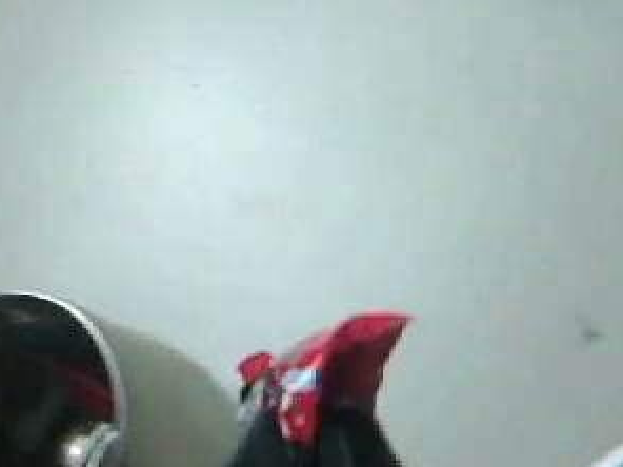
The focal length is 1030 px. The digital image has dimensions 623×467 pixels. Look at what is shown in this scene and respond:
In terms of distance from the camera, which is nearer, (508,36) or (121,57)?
(508,36)

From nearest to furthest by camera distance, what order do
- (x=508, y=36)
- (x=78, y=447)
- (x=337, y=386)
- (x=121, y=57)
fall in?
1. (x=337, y=386)
2. (x=78, y=447)
3. (x=508, y=36)
4. (x=121, y=57)

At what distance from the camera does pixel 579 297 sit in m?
0.259

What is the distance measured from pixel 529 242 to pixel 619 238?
0.074 feet

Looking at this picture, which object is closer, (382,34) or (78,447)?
(78,447)

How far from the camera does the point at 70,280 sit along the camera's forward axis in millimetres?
321

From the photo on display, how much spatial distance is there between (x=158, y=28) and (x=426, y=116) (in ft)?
0.344

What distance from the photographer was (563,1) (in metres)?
0.293

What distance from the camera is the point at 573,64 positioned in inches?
11.19

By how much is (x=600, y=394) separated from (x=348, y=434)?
156 mm

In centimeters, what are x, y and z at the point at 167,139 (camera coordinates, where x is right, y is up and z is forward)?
(-4.6, 3.0, 32.8)

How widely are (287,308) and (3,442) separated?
0.268 ft

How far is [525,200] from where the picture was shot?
27.5cm

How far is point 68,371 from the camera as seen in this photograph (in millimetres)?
256

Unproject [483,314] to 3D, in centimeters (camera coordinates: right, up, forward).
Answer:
(4.4, -2.1, 26.7)

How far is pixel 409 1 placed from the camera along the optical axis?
1.026ft

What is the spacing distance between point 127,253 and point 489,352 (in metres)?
0.117

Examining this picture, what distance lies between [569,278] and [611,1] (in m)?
0.082

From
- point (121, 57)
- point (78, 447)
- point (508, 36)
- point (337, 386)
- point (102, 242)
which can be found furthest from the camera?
point (121, 57)

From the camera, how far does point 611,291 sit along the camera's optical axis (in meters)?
0.257

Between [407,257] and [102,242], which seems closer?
[407,257]

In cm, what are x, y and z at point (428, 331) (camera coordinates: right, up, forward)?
(3.0, -2.6, 27.1)

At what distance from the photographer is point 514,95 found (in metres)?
0.287
